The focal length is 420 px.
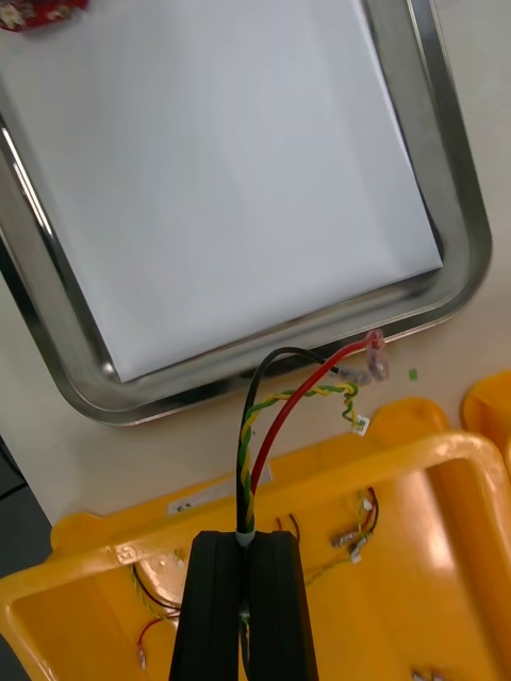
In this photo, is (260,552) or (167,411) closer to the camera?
(260,552)

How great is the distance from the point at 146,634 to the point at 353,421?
23.9 cm

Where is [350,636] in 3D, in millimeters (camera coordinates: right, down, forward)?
(79, 226, 316)

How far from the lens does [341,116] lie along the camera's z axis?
0.762 ft

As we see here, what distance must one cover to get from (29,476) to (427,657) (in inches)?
13.00

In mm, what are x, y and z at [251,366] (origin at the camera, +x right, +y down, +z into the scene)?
(3, 15, 241)

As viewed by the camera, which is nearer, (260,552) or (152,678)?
(260,552)

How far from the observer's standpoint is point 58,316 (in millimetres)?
251

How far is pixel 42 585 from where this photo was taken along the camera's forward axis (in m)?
0.244

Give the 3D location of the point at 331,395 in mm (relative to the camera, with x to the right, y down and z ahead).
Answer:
(56, 36, 277)

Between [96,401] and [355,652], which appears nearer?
[96,401]

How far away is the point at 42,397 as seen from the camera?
292 millimetres

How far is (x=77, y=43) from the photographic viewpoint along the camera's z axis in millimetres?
232

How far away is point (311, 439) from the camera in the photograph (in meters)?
0.286

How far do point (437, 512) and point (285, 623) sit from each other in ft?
0.830

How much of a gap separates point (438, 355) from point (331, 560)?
164 mm

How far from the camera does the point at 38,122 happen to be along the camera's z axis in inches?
9.58

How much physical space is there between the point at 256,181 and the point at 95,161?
0.096 metres

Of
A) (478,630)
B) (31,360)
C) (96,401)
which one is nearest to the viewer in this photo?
(96,401)

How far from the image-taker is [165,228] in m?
0.253

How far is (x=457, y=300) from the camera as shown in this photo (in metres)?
0.223

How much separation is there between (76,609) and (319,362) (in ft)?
0.817

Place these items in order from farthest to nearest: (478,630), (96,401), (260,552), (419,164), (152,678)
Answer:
(152,678), (478,630), (96,401), (419,164), (260,552)
